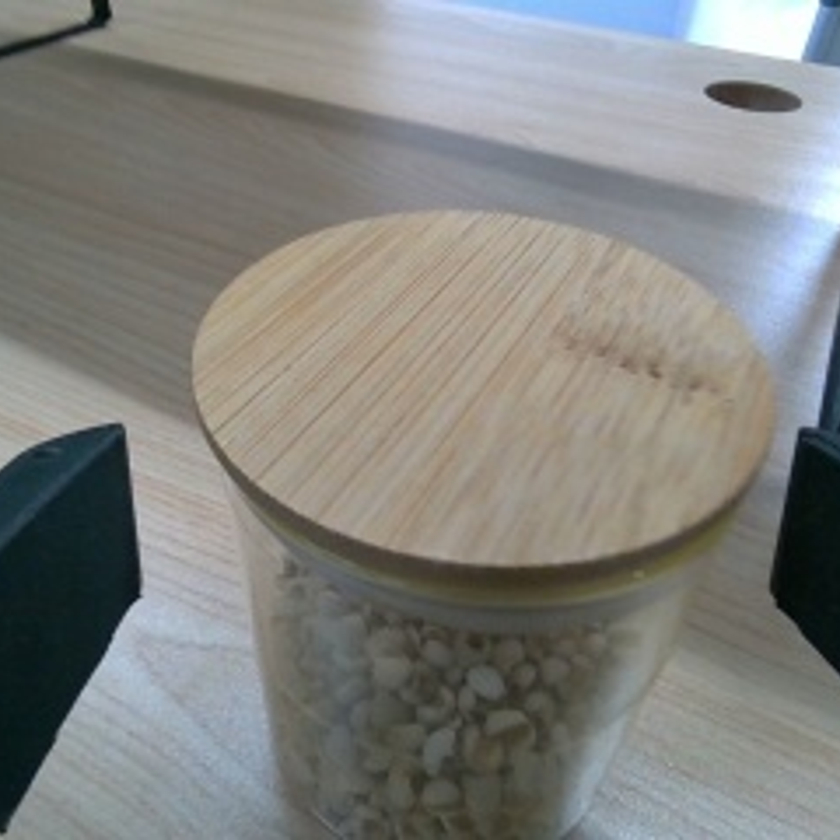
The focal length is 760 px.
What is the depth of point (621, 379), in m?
0.086
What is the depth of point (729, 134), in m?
0.364
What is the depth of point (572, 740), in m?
0.096
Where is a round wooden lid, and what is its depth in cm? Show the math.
Pixel: (484, 393)
Edge pixels: (197, 400), (771, 400)
Apparent size = 771 - 197 = 574 px
Physical size ≈ 6.3 cm
Depth = focal length · physical size / apparent size = 760 · 6.3 / 574 = 8.3 cm
